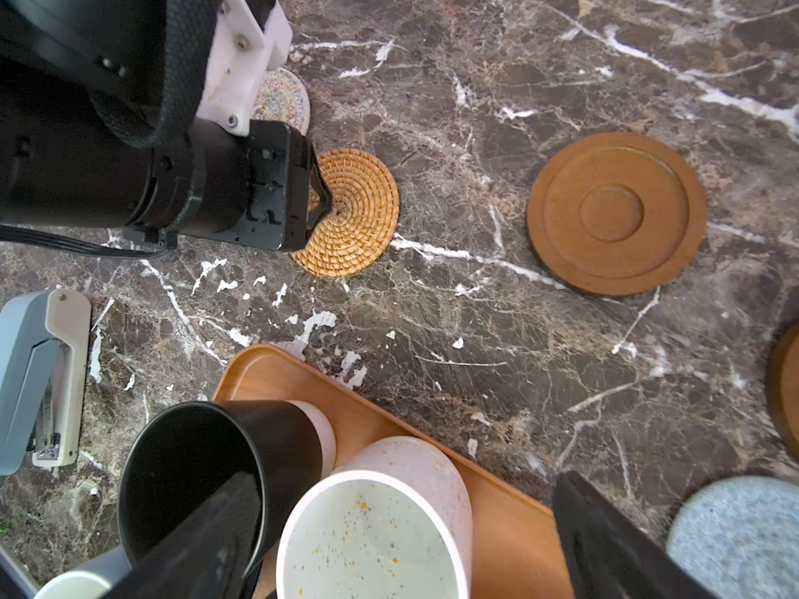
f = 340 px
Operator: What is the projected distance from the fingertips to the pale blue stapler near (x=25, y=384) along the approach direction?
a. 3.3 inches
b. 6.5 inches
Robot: b. 6.5 inches
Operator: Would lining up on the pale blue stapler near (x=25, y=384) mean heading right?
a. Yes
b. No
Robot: b. No
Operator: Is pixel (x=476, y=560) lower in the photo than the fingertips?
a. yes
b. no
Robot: a. yes
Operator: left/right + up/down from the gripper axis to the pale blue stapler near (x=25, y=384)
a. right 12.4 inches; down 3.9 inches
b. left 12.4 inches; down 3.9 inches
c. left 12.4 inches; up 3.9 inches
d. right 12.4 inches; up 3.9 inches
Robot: b. left 12.4 inches; down 3.9 inches
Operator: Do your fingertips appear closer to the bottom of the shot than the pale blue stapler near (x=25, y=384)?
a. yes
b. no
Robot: a. yes
